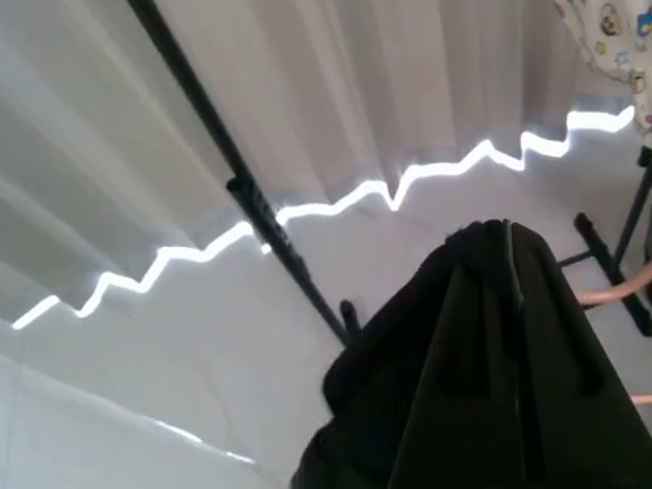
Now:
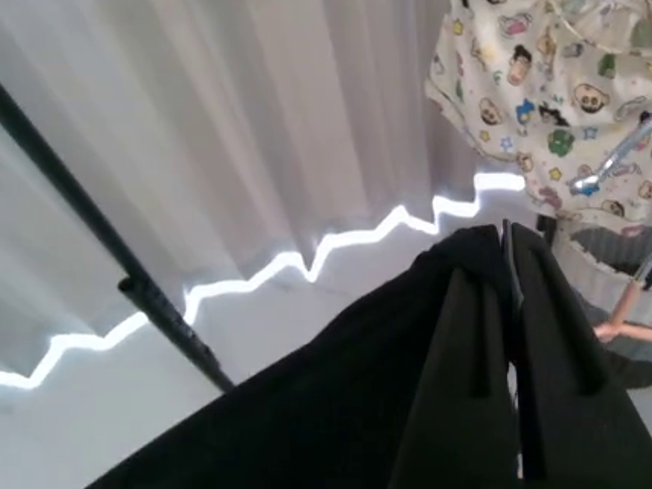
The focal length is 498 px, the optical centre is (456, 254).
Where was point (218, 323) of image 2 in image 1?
[306, 242]
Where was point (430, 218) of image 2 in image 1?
[517, 154]
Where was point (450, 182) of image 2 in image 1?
[541, 117]
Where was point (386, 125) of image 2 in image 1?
[480, 50]
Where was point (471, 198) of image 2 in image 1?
[561, 137]
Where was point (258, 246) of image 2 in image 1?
[344, 170]
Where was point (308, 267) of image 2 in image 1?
[392, 196]
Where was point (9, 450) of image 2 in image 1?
[126, 342]
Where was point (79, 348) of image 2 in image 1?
[182, 259]
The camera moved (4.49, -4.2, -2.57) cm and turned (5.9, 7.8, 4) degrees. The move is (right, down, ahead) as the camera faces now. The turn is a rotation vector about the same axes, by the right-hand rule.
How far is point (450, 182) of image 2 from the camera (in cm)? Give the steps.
Same point in image 1: (541, 117)
Lens distortion: small
Corrected for the turn = (541, 117) rotated by (-5.9, -7.8, -4) degrees = (464, 169)
Shift in x = 464 - 450 = 14 px
Pixels from centre = 464 - 456 = 8 px
Depth = (focal length × move right - pixels from centre × move ahead) / shift = (498 × 4.49 - 8 × (-2.57)) / 14 = (2236.02 - (-20.56)) / 14 = 2256.58 / 14 = 161.2 cm
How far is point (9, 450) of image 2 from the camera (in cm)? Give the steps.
Same point in image 1: (126, 342)
Lens distortion: too large to triangulate
Estimated depth ≈ 120.9 cm
